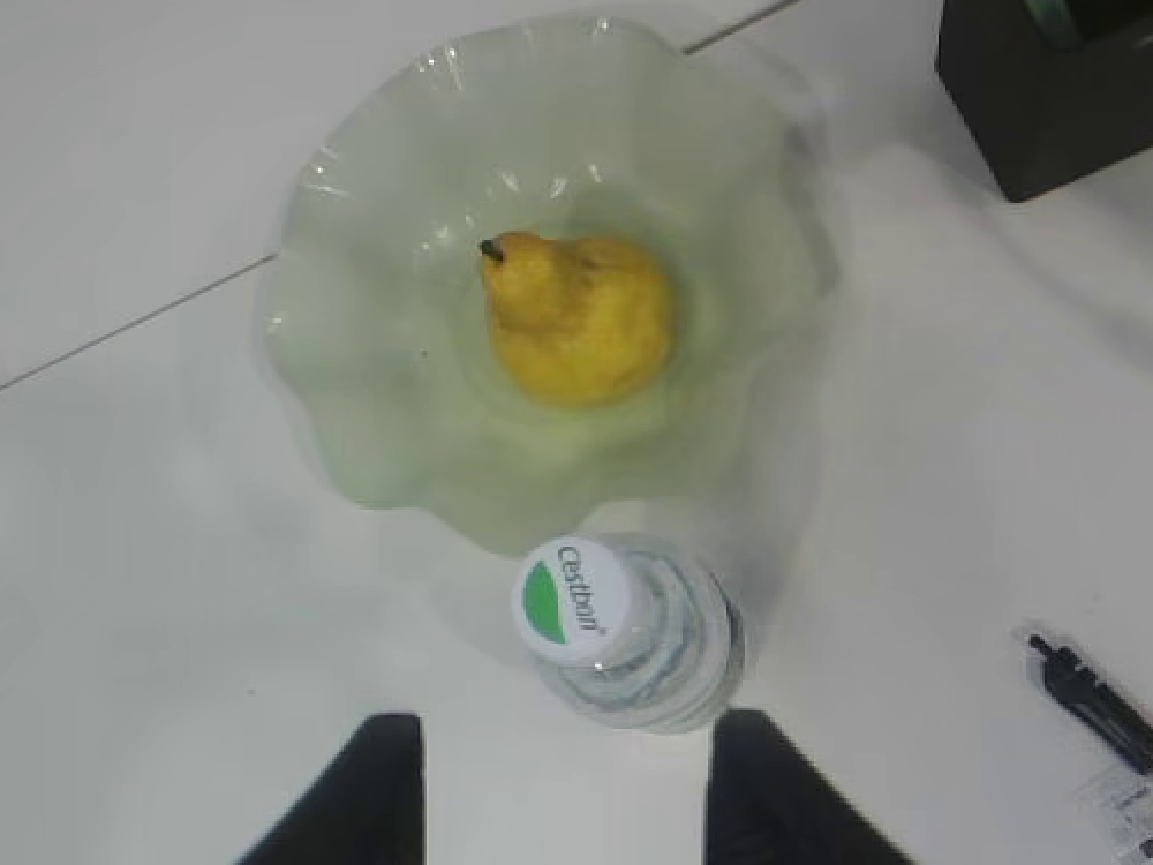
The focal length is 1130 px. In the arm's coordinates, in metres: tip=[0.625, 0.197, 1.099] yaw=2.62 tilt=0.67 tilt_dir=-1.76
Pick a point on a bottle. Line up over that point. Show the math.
Bottle: at (628, 626)
Going straight down, the gripper lands at: (761, 800)
Offset right in the image ≈ -0.019 m
Offset up in the image ≈ 0.040 m
Image right, in the arm's axes = (cos(yaw), sin(yaw)) = (cos(2.62), sin(2.62)) = (-0.867, 0.498)
Image up, in the arm's axes = (-sin(yaw), cos(yaw)) = (-0.498, -0.867)
Move = offset right × image right + offset up × image up = -0.019 × (-0.867, 0.498) + 0.040 × (-0.498, -0.867) = (-0.003, -0.044) m
Goal = tip + move = (0.625, 0.197) + (-0.003, -0.044) = (0.622, 0.153) m
Distance to move = √((-0.003)² + (-0.044)²) = 0.044 m
Lined up before the move (within 0.02 m)? 0.044 ≥ 0.02, so no
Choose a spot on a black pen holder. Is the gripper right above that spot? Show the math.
Black pen holder: at (1054, 116)
Going straight down, the gripper lands at: (761, 800)
Offset right in the image ≈ 0.109 m
Offset up in the image ≈ 0.225 m
Image right, in the arm's axes = (cos(yaw), sin(yaw)) = (cos(2.62), sin(2.62)) = (-0.867, 0.498)
Image up, in the arm's axes = (-sin(yaw), cos(yaw)) = (-0.498, -0.867)
Move = offset right × image right + offset up × image up = 0.109 × (-0.867, 0.498) + 0.225 × (-0.498, -0.867) = (-0.207, -0.141) m
Goal = tip + move = (0.625, 0.197) + (-0.207, -0.141) = (0.418, 0.056) m
Distance to move = √((-0.207)² + (-0.141)²) = 0.250 m
Lined up (within 0.02 m)? 0.250 ≥ 0.02, so no
